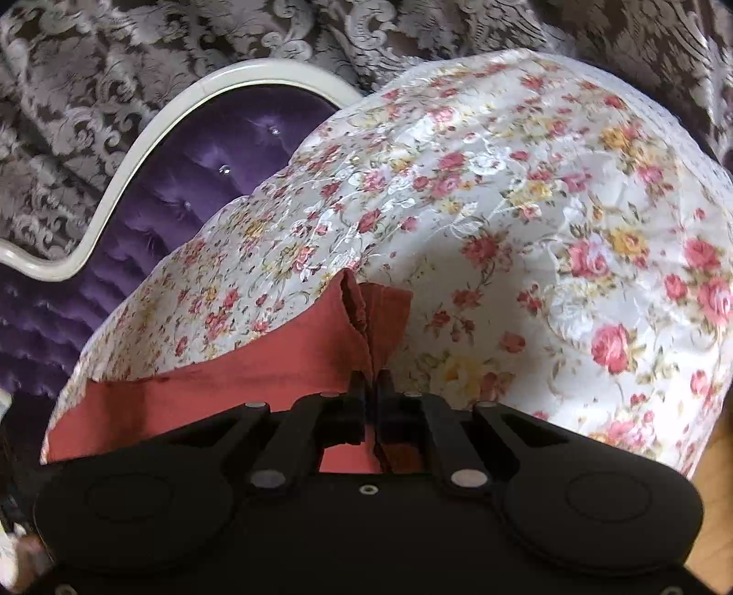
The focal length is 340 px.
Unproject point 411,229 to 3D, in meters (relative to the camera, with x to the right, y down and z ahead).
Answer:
(0.029, -0.051, 0.243)

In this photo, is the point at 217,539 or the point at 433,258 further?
the point at 433,258

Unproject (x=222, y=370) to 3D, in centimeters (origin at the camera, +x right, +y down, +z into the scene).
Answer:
(-11.9, 5.6, 25.2)

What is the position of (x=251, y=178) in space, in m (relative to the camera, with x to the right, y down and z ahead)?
(-0.193, -0.197, 0.506)

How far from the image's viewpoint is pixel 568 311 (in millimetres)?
159

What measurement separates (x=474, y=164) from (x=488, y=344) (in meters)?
0.160

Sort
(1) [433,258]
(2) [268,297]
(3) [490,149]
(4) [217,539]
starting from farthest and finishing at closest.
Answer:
(2) [268,297], (3) [490,149], (1) [433,258], (4) [217,539]

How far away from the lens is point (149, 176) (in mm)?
478

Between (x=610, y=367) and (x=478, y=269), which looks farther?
(x=478, y=269)

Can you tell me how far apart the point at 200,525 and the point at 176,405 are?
27.4cm

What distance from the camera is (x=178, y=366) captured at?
330 mm

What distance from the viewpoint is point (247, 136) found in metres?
0.462

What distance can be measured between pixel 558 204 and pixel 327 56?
45.8cm

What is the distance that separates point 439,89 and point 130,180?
545 mm

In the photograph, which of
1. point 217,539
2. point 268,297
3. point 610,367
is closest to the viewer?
point 217,539

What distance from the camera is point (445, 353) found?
18.6 centimetres

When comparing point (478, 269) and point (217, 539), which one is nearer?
point (217, 539)

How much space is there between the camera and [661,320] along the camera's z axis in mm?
129

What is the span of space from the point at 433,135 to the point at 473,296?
0.631ft

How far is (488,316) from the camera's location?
184 millimetres

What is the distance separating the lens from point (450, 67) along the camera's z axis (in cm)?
39.0

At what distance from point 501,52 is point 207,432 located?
509 mm

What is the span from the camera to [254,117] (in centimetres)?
44.9
